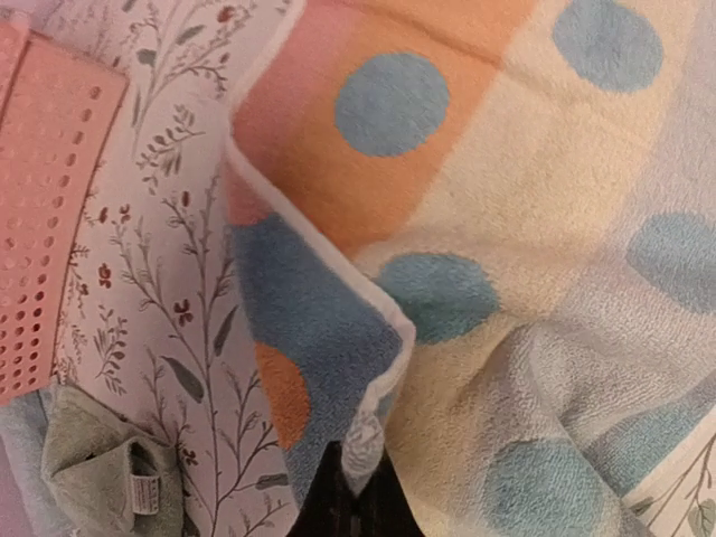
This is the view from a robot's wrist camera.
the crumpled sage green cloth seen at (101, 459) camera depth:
7.6 inches.
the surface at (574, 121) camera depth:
4.4 inches.
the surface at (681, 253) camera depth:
3.9 inches.
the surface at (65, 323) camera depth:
9.2 inches.
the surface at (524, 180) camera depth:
4.8 inches.
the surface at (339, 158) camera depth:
5.7 inches.
